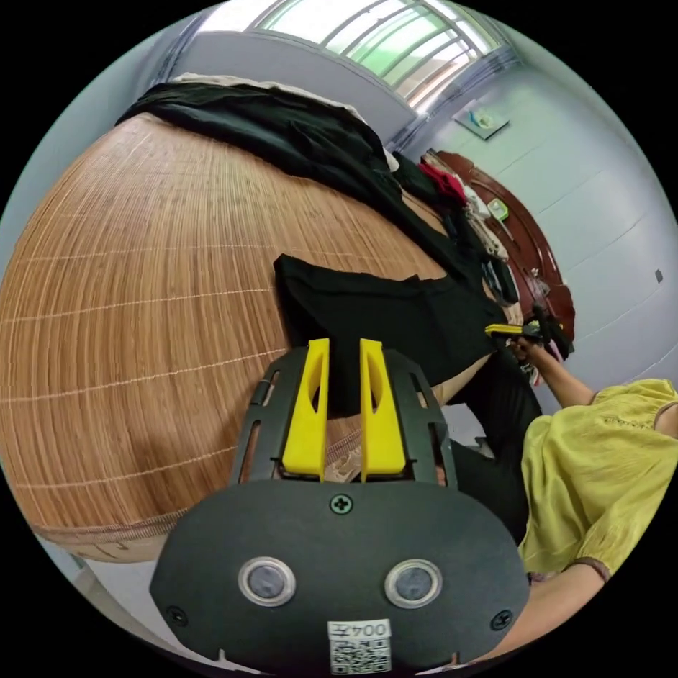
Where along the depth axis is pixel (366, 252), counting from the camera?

18.1 in

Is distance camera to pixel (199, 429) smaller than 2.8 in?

no

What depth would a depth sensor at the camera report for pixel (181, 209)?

9.2 in

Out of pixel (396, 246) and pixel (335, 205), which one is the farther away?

pixel (396, 246)

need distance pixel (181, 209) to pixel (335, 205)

15.1 in

